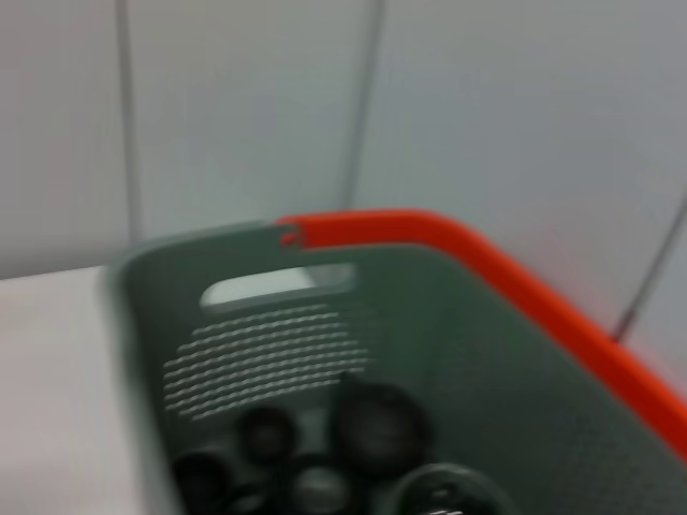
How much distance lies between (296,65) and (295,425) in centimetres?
33.5

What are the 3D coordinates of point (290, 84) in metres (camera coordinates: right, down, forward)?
(-0.057, -0.171, 0.630)

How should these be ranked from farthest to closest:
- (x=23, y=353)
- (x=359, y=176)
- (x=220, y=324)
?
(x=359, y=176) → (x=23, y=353) → (x=220, y=324)

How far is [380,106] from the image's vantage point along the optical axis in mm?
661

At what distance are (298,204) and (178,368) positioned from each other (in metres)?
0.320

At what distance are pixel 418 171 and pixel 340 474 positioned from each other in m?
0.282

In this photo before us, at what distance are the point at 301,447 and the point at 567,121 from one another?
303 mm

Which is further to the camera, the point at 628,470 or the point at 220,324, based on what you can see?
the point at 220,324

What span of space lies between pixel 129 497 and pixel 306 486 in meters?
0.121

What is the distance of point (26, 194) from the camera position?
584mm

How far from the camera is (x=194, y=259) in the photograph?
1.291ft

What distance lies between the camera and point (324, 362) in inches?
19.99

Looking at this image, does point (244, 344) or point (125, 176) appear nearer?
point (244, 344)

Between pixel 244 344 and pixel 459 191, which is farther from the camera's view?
pixel 459 191

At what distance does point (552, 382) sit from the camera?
42.1 centimetres

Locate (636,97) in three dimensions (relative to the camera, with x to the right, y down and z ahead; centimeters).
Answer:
(16.3, -9.4, 37.4)

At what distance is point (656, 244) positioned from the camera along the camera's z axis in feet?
1.219

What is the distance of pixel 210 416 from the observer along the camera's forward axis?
1.602 feet

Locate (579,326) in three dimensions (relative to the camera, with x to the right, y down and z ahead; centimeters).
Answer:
(13.9, 4.0, 39.6)

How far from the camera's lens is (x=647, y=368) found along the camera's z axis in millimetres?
383

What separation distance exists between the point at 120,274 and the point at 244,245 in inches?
3.22

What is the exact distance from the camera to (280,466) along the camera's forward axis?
1.570 feet

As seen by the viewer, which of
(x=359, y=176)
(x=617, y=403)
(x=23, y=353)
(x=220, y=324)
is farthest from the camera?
(x=359, y=176)
